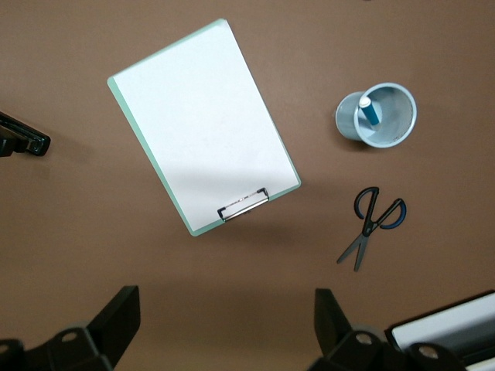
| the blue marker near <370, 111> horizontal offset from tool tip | right: 18.9 centimeters |
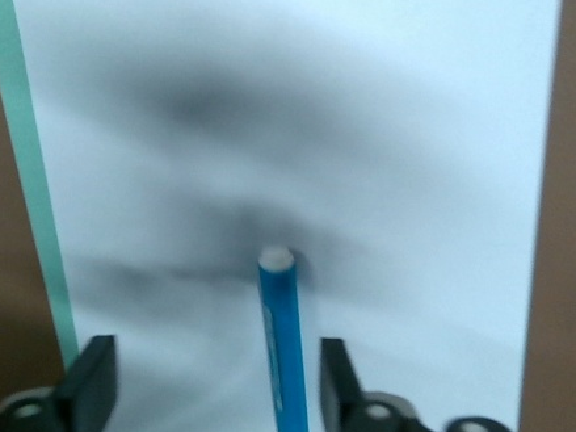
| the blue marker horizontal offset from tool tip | right: 2.4 centimeters |
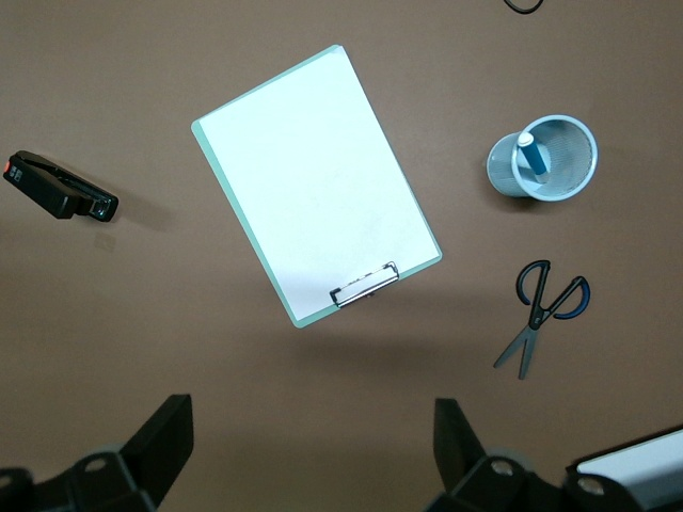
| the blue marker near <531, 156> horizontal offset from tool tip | right: 22.0 centimeters |
